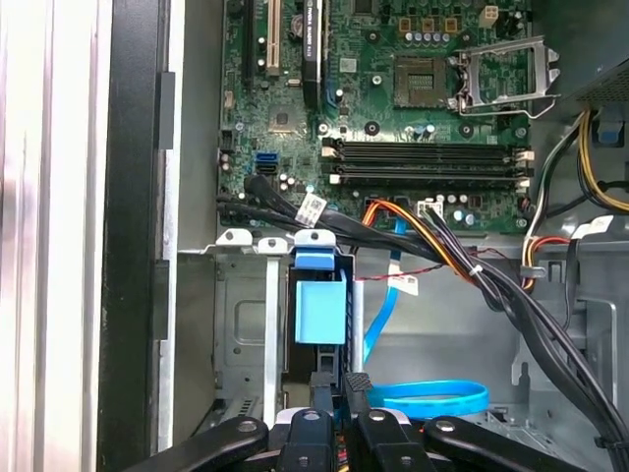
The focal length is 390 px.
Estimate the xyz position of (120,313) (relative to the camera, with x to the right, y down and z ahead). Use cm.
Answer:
(-7.3, 2.8, 14.8)

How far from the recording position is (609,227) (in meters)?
0.223

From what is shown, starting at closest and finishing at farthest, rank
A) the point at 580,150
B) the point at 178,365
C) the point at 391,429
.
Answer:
the point at 391,429, the point at 178,365, the point at 580,150

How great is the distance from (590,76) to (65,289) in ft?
1.385

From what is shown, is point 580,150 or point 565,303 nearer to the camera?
point 565,303

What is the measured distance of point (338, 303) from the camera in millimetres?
164

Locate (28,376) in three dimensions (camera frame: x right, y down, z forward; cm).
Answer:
(-23.8, 11.3, 32.3)

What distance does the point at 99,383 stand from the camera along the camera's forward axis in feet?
0.482

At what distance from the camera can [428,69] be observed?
308 mm

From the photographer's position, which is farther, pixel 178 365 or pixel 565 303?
pixel 565 303

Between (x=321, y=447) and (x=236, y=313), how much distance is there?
0.232 meters

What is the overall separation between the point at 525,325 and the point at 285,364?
142 mm

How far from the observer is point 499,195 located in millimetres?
305

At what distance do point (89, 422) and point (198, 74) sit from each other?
29.1 centimetres

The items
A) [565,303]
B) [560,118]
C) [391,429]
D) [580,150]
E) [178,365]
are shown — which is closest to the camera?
[391,429]

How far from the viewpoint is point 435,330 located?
31.9 cm

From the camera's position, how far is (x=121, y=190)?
0.149m

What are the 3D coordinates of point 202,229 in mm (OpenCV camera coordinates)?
(-74, -7, 264)

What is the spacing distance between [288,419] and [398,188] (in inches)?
8.57

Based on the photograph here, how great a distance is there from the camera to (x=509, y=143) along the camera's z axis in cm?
30.4

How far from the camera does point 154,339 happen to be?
15.2cm

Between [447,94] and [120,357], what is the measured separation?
290mm

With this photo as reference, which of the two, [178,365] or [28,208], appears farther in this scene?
[28,208]
